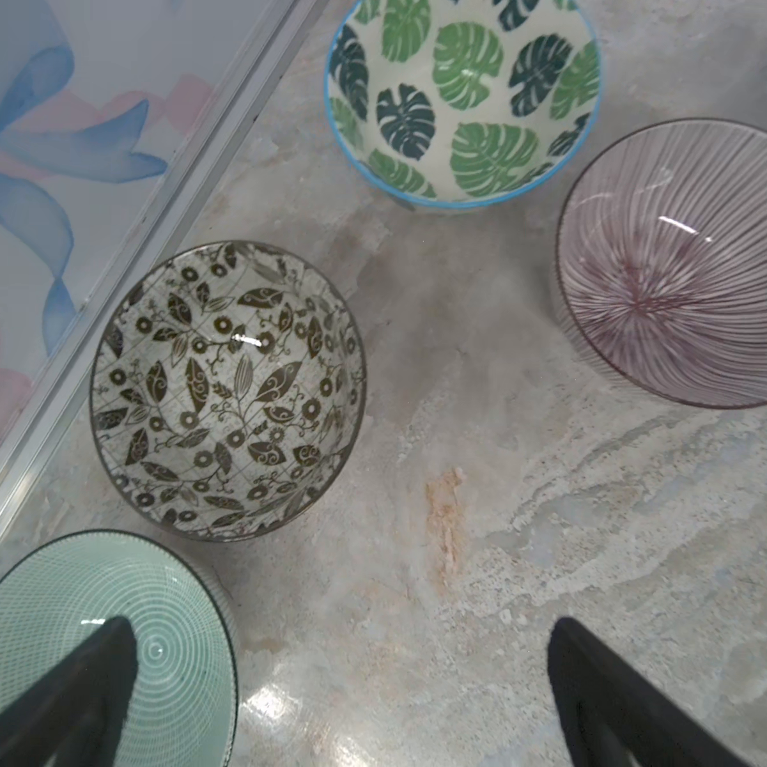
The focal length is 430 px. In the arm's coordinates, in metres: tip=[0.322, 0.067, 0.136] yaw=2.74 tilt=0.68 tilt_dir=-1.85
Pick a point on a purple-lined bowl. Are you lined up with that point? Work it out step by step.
Purple-lined bowl: pixel (712, 266)
Spot straight below the gripper: (367, 555)
Gap right in the picture ~ 0.163 m
Gap up in the picture ~ 0.125 m
Picture right, in the arm's axes = (cos(yaw), sin(yaw)) = (cos(2.74), sin(2.74)) = (-0.920, 0.391)
Picture up, in the arm's axes = (-sin(yaw), cos(yaw)) = (-0.391, -0.920)
Move = gap right * picture right + gap up * picture up = 0.163 * (-0.920, 0.391) + 0.125 * (-0.391, -0.920) = (-0.199, -0.051) m
New position = tip + move = (0.322, 0.067) + (-0.199, -0.051) = (0.123, 0.016) m
Length of the move = sqrt((-0.199)**2 + (-0.051)**2) = 0.205 m
Lined up (within 0.02 m)? 0.205 >= 0.02, so no
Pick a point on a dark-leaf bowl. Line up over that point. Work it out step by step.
Dark-leaf bowl: pixel (228, 392)
Spot straight below the gripper: (367, 555)
Gap right in the picture ~ -0.070 m
Gap up in the picture ~ 0.076 m
Picture right, in the arm's axes = (cos(yaw), sin(yaw)) = (cos(2.74), sin(2.74)) = (-0.920, 0.391)
Picture up, in the arm's axes = (-sin(yaw), cos(yaw)) = (-0.391, -0.920)
Move = gap right * picture right + gap up * picture up = -0.070 * (-0.920, 0.391) + 0.076 * (-0.391, -0.920) = (0.035, -0.097) m
New position = tip + move = (0.322, 0.067) + (0.035, -0.097) = (0.357, -0.030) m
Length of the move = sqrt(0.035**2 + (-0.097)**2) = 0.103 m
Lined up to begin with (within 0.02 m)? 0.103 >= 0.02, so no
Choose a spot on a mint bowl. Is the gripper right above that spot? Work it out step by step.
Mint bowl: pixel (175, 684)
Spot straight below the gripper: (367, 555)
Gap right in the picture ~ -0.096 m
Gap up in the picture ~ -0.058 m
Picture right, in the arm's axes = (cos(yaw), sin(yaw)) = (cos(2.74), sin(2.74)) = (-0.920, 0.391)
Picture up, in the arm's axes = (-sin(yaw), cos(yaw)) = (-0.391, -0.920)
Move = gap right * picture right + gap up * picture up = -0.096 * (-0.920, 0.391) + (-0.058) * (-0.391, -0.920) = (0.111, 0.016) m
New position = tip + move = (0.322, 0.067) + (0.111, 0.016) = (0.433, 0.083) m
Length of the move = sqrt(0.111**2 + 0.016**2) = 0.112 m
Lined up (within 0.02 m)? 0.112 >= 0.02, so no
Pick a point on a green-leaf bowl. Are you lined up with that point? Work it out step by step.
Green-leaf bowl: pixel (462, 99)
Spot straight below the gripper: (367, 555)
Gap right in the picture ~ 0.056 m
Gap up in the picture ~ 0.226 m
Picture right, in the arm's axes = (cos(yaw), sin(yaw)) = (cos(2.74), sin(2.74)) = (-0.920, 0.391)
Picture up, in the arm's axes = (-sin(yaw), cos(yaw)) = (-0.391, -0.920)
Move = gap right * picture right + gap up * picture up = 0.056 * (-0.920, 0.391) + 0.226 * (-0.391, -0.920) = (-0.140, -0.186) m
New position = tip + move = (0.322, 0.067) + (-0.140, -0.186) = (0.182, -0.119) m
Length of the move = sqrt((-0.140)**2 + (-0.186)**2) = 0.233 m
Lined up (within 0.02 m)? 0.233 >= 0.02, so no
